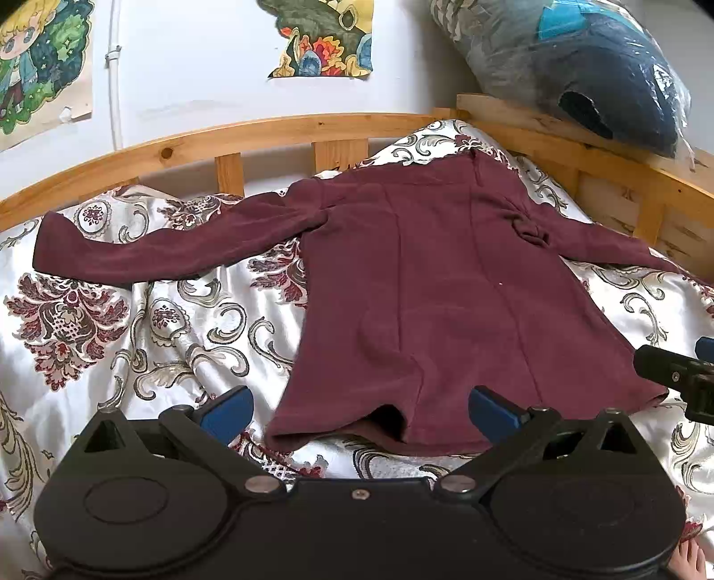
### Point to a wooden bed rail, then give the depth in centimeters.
column 250, row 138, 50.6 centimeters

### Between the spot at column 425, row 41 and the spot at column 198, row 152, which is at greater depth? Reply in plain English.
The spot at column 425, row 41 is the more distant one.

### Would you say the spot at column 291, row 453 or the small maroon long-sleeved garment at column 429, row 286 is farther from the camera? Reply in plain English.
That's the small maroon long-sleeved garment at column 429, row 286.

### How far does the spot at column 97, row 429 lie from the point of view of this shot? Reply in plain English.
6.8 centimeters from the camera.

